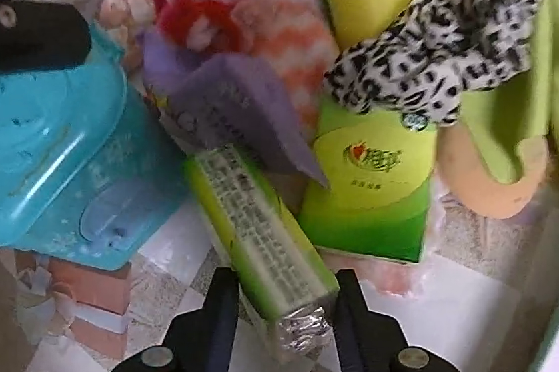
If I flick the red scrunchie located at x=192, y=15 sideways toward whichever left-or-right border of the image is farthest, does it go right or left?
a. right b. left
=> a. right
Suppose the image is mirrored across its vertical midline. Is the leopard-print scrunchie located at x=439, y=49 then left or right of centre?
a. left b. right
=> a. left
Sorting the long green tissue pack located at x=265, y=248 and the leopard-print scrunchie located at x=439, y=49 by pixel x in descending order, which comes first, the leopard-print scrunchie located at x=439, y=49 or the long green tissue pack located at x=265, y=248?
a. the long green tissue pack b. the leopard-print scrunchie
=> b. the leopard-print scrunchie
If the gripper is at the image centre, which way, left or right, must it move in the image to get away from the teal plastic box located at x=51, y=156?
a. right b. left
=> a. right
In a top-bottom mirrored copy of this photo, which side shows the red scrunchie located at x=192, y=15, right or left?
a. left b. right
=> a. left
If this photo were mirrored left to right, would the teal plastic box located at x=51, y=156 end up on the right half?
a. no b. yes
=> b. yes
